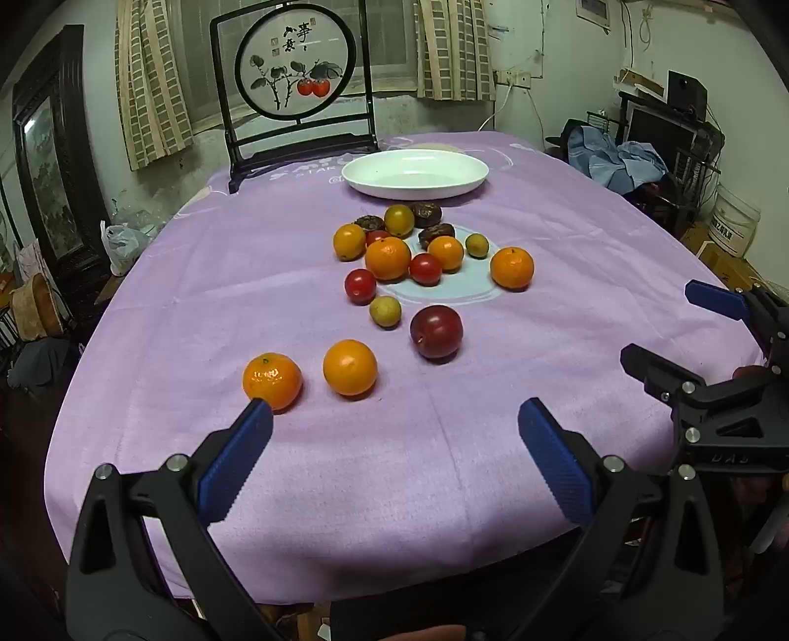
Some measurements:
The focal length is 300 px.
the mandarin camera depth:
181 mm
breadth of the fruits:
44 mm
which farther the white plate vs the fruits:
the white plate
